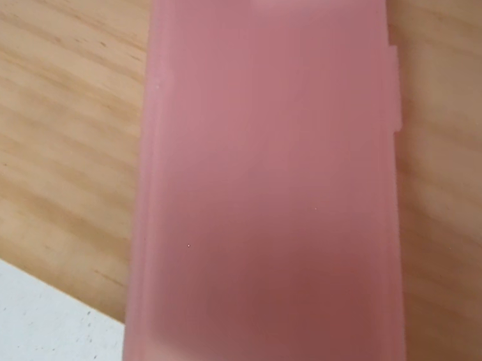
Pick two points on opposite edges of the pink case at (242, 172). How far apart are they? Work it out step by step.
Physical size ≈ 7.8 cm
Edge pixels: (140, 172), (395, 172)
Size in the image = 395 - 140 = 255 px
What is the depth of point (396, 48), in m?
0.146
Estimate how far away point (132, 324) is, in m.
0.121
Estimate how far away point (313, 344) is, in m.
0.113
